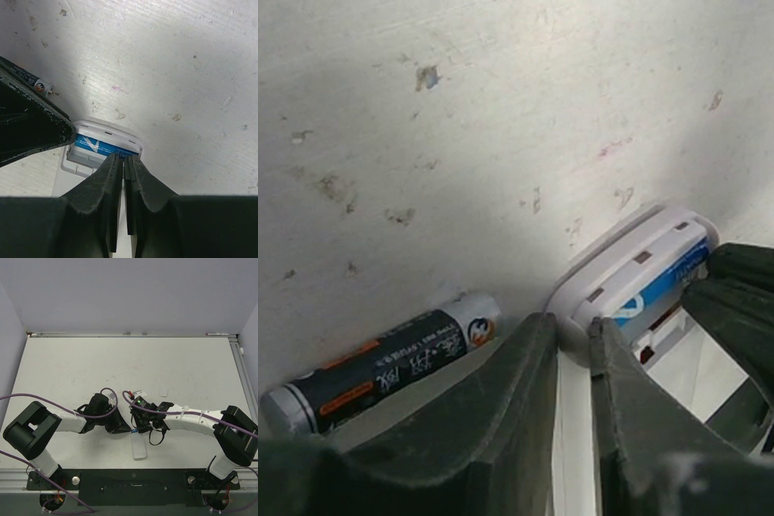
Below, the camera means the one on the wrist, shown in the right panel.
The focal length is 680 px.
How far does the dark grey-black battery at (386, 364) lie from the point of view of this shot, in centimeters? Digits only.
11.0
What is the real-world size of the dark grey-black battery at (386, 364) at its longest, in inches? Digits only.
1.7
